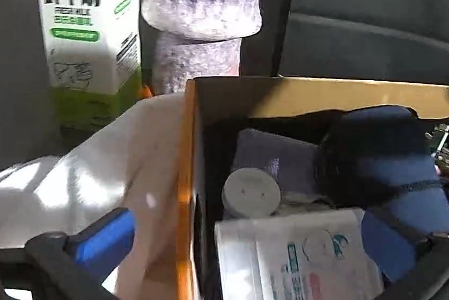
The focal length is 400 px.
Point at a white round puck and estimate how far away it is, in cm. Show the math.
Pixel: (251, 192)
Opposite edges: (222, 193), (280, 193)
Size in the image = 280 - 222 = 58 px
Physical size ~ 3.9 cm
Distance = focal length * physical size / size in the image = 400 * 3.9 / 58 = 26.9 cm
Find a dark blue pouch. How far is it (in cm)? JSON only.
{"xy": [388, 162], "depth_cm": 25.1}
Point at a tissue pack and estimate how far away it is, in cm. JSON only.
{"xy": [301, 270], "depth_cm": 18.8}
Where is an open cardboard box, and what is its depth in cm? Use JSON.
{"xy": [322, 93], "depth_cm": 30.7}
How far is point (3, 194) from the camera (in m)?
0.224
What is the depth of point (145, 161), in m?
0.262
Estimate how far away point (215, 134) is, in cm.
30.3
